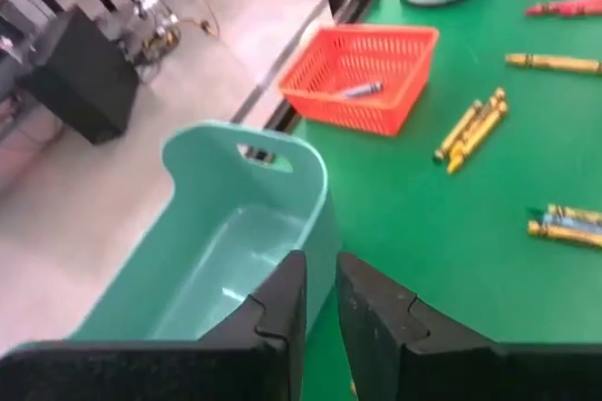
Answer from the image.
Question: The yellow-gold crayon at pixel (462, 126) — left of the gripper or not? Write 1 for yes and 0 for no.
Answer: 0

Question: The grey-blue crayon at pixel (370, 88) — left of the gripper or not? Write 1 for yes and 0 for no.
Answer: 0

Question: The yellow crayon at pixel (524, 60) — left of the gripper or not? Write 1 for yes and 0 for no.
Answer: 0

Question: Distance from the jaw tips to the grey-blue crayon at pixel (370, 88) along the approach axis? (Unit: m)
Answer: 0.352 metres

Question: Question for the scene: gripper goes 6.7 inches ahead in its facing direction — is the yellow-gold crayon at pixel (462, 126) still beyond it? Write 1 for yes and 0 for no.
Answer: 1

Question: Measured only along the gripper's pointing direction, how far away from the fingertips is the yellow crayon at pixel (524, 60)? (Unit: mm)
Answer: 302 millimetres

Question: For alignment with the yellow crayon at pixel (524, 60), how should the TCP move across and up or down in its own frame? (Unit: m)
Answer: 0.233 metres to the right; 0.068 metres up

